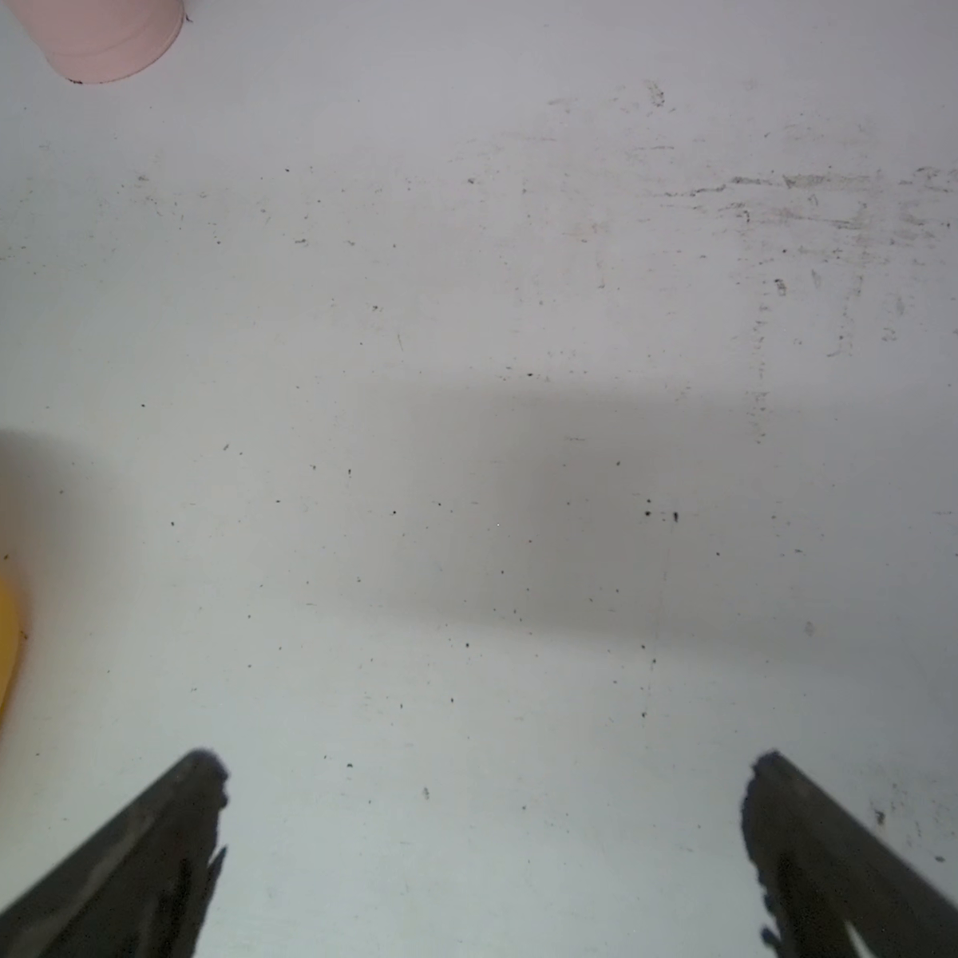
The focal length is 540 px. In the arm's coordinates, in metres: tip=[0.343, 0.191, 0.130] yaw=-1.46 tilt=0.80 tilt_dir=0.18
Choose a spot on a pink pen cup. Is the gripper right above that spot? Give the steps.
Pink pen cup: pixel (96, 37)
Going straight down, the gripper lands at: (493, 725)
Error right in the image: about -0.232 m
Error up in the image: about 0.346 m
Image right, in the arm's axes = (cos(yaw), sin(yaw)) = (cos(-1.46), sin(-1.46)) = (0.111, -0.994)
Image up, in the arm's axes = (-sin(yaw), cos(yaw)) = (0.994, 0.111)
Move = error right * image right + error up * image up = -0.232 * (0.111, -0.994) + 0.346 * (0.994, 0.111) = (0.318, 0.269) m
New position = tip + move = (0.343, 0.191) + (0.318, 0.269) = (0.661, 0.460) m
Length of the move = sqrt(0.318^2 + 0.269^2) = 0.417 m
Lined up (within 0.02 m)? 0.417 >= 0.02, so no
